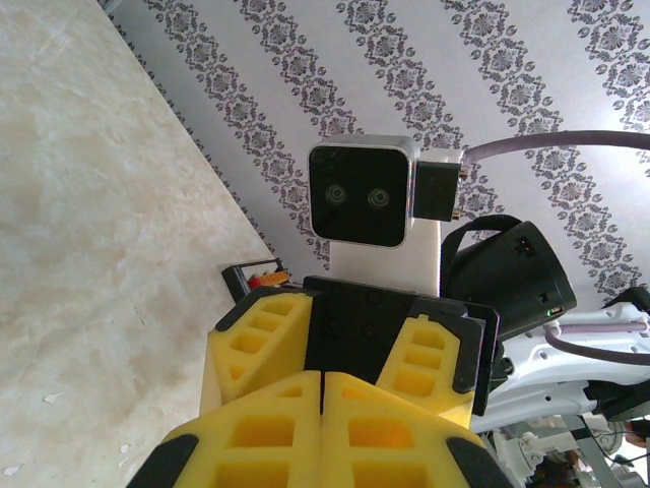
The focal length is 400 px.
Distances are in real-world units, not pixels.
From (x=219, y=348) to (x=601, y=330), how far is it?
35.4cm

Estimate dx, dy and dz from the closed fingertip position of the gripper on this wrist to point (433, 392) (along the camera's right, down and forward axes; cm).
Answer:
(3.0, 0.5, 1.4)

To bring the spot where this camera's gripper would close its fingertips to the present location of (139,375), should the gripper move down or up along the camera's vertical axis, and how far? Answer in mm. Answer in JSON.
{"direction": "down", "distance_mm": 87}

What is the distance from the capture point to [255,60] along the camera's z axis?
0.684 metres

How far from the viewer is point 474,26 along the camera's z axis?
59.5 cm

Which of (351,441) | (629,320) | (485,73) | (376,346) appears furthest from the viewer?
(485,73)

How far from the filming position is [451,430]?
0.066 metres

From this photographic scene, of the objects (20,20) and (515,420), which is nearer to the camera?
(515,420)

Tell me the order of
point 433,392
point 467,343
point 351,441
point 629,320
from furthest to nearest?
1. point 629,320
2. point 467,343
3. point 433,392
4. point 351,441

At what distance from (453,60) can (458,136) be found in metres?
0.116

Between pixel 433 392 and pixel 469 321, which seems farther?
pixel 469 321

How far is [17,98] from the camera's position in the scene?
411 mm

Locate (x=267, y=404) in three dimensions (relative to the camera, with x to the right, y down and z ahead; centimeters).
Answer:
(-1.0, 2.9, 7.5)

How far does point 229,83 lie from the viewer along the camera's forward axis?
707mm

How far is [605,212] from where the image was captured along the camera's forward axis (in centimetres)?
64.2

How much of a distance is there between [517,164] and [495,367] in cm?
46.2

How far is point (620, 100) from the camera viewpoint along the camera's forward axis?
1.913ft

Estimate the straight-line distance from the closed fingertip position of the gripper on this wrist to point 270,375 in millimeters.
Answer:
37

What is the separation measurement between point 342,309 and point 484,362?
0.061 metres

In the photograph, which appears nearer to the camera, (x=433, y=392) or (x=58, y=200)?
(x=433, y=392)

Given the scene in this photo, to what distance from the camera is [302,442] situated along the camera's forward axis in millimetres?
63

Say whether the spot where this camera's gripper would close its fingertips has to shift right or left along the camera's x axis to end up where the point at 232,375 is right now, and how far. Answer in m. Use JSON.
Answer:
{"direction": "left", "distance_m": 0.026}

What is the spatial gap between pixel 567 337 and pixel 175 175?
519 mm

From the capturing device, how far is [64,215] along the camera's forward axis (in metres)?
0.390

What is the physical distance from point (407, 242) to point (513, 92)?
566mm

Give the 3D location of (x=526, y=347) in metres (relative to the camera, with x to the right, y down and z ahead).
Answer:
(0.162, 0.077, 0.308)

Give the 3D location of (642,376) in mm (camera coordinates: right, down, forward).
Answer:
(282, 113, 344)
